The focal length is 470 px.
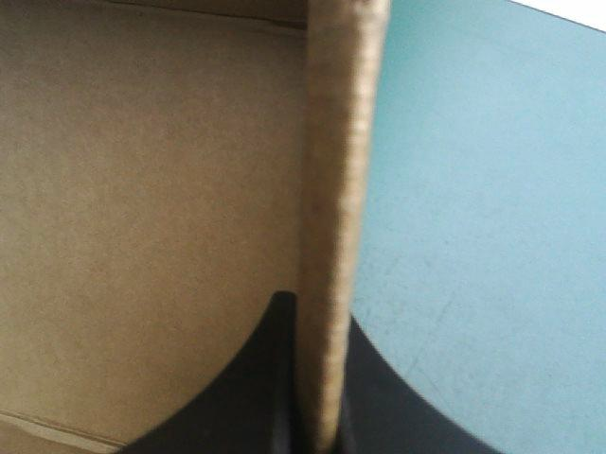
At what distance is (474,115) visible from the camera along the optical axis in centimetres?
38.7

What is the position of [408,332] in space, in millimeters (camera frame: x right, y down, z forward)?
(74, 88, 325)

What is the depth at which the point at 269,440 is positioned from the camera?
0.061m

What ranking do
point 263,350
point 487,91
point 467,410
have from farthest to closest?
point 487,91, point 467,410, point 263,350

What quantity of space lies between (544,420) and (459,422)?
55 millimetres

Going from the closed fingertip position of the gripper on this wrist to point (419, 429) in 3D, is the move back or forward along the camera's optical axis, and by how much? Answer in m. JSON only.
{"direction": "back", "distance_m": 0.057}

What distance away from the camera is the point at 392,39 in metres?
0.422

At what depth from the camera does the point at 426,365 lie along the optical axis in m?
0.317

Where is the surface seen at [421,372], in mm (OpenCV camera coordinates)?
(80, 112, 315)

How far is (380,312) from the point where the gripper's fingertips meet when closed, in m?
0.218

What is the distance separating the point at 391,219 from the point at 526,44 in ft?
0.685

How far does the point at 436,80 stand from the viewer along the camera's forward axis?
0.402 m

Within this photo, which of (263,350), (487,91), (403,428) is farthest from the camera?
(487,91)

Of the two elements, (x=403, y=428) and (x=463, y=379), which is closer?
(x=403, y=428)

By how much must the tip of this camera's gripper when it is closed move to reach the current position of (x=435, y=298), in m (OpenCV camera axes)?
(0.093, 0.034, 0.210)

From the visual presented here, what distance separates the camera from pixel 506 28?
42.3cm

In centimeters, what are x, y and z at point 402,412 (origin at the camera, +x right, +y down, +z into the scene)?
(1.5, 3.1, 7.0)

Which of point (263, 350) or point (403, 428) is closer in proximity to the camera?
point (403, 428)

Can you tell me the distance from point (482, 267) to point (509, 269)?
1.9cm

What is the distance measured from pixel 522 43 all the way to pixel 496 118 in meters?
0.084

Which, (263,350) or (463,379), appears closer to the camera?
(263,350)

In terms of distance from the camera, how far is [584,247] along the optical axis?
344 mm

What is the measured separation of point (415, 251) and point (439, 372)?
8.4 centimetres

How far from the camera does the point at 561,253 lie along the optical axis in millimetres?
343

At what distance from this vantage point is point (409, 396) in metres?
0.076

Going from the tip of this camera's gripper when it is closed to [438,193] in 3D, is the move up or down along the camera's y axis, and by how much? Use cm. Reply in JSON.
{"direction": "up", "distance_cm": 4.1}

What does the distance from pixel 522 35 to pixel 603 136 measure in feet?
0.375
